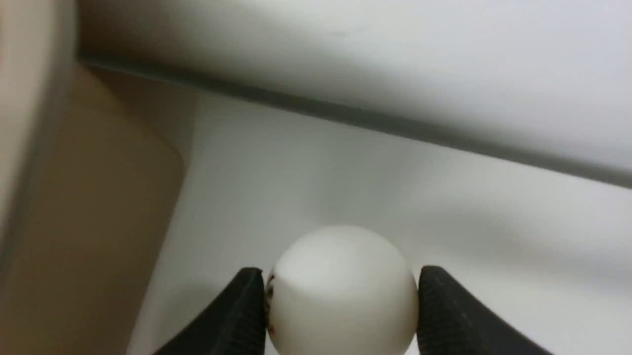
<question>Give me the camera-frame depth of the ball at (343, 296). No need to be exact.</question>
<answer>107 millimetres</answer>
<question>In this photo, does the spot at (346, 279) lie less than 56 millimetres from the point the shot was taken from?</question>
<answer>no</answer>
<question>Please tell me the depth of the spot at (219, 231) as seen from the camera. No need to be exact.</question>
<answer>173 millimetres</answer>
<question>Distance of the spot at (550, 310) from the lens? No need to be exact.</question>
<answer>136 millimetres</answer>
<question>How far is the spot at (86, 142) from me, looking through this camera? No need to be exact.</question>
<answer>110 millimetres</answer>
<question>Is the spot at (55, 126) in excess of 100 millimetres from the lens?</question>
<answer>no</answer>
